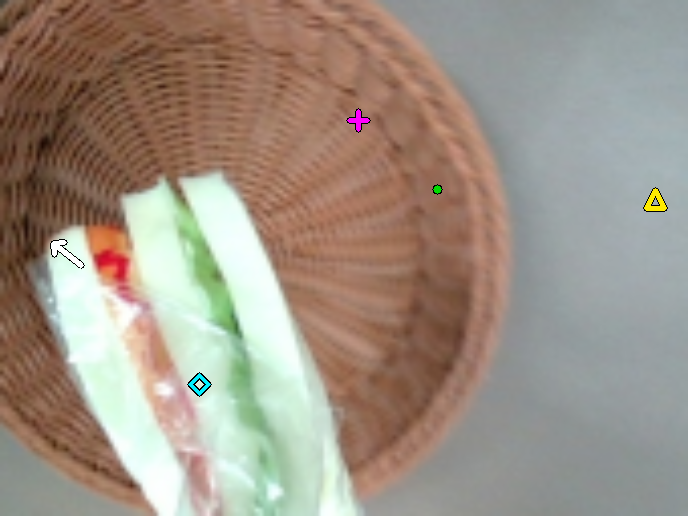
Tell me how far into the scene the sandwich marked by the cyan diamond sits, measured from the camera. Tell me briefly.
Its depth is about 5.5 inches.

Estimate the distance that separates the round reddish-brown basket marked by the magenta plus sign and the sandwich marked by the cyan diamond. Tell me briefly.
roughly 9.2 inches

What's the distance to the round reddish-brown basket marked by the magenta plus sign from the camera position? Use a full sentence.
The camera is 13.8 inches from the round reddish-brown basket marked by the magenta plus sign.

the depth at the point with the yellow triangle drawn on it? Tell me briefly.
Maybe 14.3 inches.

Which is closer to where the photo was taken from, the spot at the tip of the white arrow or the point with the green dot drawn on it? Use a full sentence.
It's the spot at the tip of the white arrow.

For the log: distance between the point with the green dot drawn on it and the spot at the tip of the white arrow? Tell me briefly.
~8.5 inches

